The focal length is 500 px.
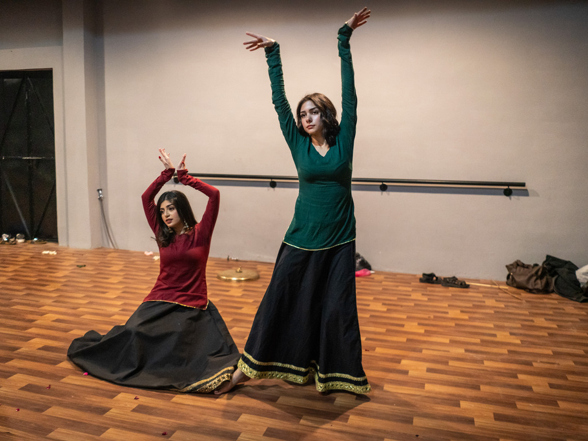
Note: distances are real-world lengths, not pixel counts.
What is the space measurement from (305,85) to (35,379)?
4.01 meters

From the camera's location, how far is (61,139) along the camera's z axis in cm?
627

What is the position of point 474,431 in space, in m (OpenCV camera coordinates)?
(0.78, 0.92, 2.18)

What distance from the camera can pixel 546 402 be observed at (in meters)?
2.46

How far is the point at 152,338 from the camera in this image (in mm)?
2610

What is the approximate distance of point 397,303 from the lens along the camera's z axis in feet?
13.9

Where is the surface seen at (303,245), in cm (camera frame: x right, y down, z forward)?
(5, 12, 237)

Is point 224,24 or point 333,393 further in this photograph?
point 224,24

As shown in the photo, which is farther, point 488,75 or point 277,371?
point 488,75

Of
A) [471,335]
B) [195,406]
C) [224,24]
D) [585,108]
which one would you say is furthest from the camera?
[224,24]

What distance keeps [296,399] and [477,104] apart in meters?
3.79

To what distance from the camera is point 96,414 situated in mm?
2270

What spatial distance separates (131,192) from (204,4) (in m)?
2.42

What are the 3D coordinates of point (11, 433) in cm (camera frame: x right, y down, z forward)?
(-117, 88, 210)

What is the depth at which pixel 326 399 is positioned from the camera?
2463 mm

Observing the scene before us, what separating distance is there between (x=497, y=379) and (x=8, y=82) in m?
6.72

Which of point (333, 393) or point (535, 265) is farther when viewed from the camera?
point (535, 265)

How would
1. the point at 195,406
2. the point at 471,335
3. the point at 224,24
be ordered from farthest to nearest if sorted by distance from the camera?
the point at 224,24
the point at 471,335
the point at 195,406

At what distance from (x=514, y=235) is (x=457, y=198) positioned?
2.21 feet

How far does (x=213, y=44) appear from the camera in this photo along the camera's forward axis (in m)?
5.84

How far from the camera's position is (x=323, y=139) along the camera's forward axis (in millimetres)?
2420

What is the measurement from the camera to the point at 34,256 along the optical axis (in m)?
5.75

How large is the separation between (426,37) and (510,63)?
2.87 feet
